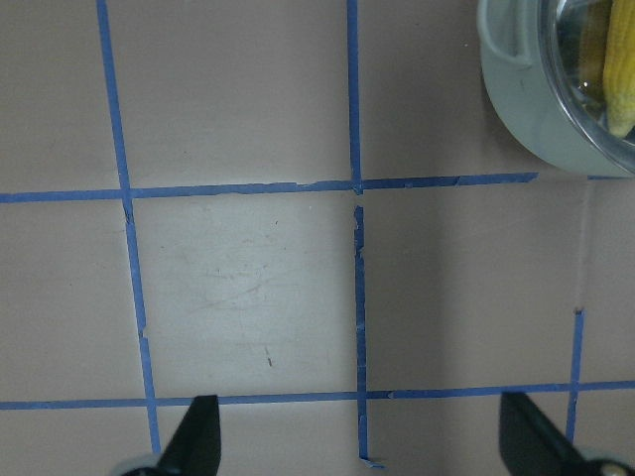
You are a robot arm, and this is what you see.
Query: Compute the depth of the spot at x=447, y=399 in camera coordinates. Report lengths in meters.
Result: ~0.520m
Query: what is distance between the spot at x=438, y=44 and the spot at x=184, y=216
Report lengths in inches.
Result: ~12.0in
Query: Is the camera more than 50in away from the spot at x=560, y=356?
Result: no
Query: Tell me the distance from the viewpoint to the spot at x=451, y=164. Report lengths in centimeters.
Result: ~46.6cm
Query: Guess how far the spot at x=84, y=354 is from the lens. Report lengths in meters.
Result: ~0.509m
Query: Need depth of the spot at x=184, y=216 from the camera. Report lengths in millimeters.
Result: ~477mm
